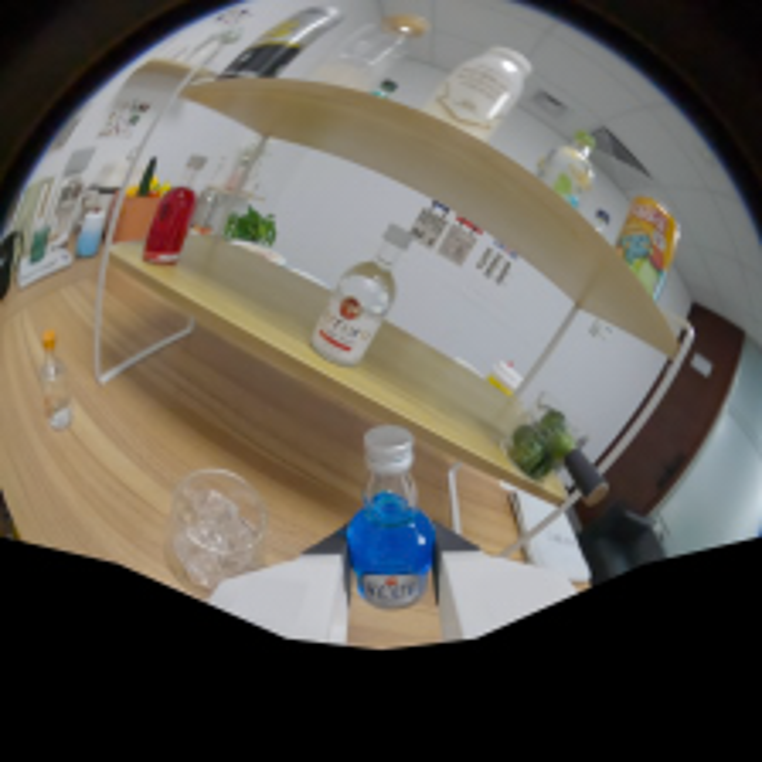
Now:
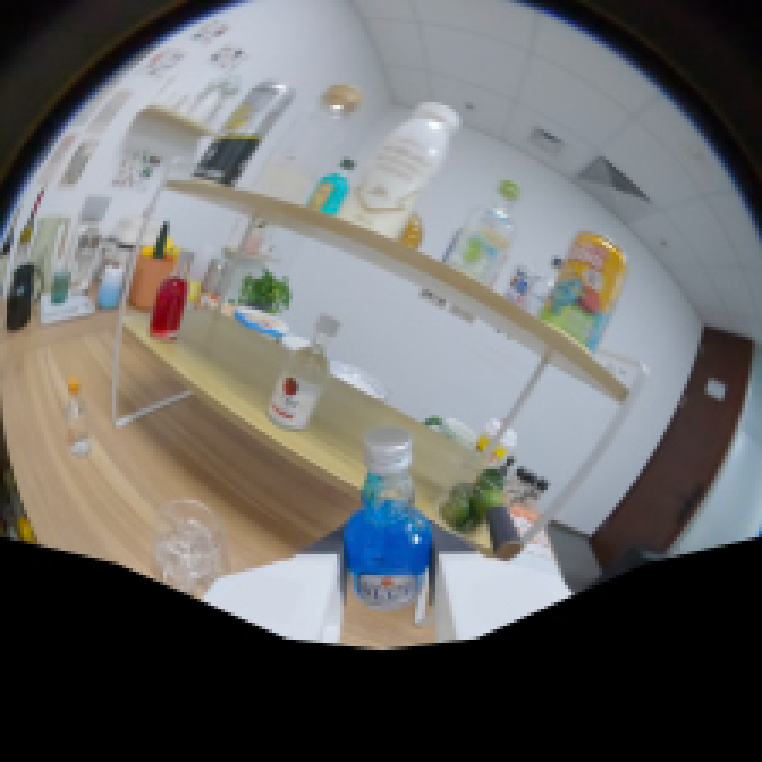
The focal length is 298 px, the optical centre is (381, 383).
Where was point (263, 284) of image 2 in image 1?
[248, 222]
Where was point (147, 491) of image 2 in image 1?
[145, 459]
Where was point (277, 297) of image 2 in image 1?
[262, 235]
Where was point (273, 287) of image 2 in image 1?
[259, 225]
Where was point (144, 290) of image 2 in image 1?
[127, 233]
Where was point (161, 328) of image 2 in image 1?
[160, 251]
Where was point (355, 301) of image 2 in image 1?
[341, 238]
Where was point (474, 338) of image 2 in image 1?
[463, 280]
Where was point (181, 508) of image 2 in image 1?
[199, 480]
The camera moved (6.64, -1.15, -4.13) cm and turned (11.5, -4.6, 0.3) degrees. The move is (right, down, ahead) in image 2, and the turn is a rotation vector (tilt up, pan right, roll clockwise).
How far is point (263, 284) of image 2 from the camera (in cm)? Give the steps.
Same point in image 1: (248, 222)
Lens distortion: too large to triangulate
Depth by eye: about 135.5 cm
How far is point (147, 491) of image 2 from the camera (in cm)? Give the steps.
Same point in image 1: (145, 459)
Lens distortion: too large to triangulate
Depth by eye: about 24.7 cm
